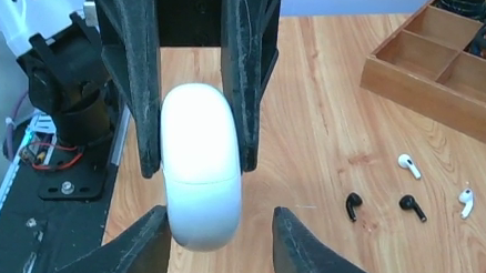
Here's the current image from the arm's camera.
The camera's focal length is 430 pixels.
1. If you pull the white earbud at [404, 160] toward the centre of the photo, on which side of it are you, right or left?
left
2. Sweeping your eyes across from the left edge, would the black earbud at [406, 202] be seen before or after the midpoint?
after
